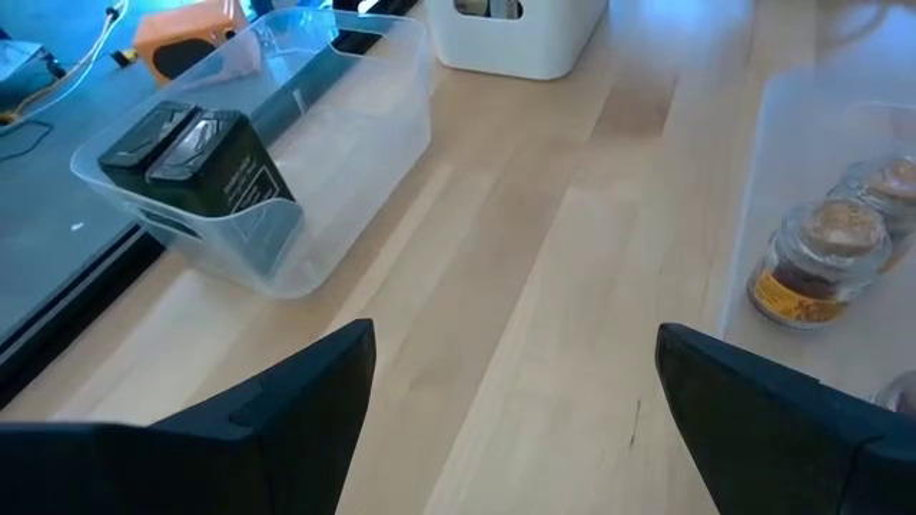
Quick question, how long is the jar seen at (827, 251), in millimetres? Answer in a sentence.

In the real world, the longest dimension of the jar seen at (827, 251) is about 64 millimetres.

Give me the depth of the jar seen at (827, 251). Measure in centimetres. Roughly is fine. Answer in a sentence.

The estimated depth of the jar seen at (827, 251) from the camera is 19 centimetres.

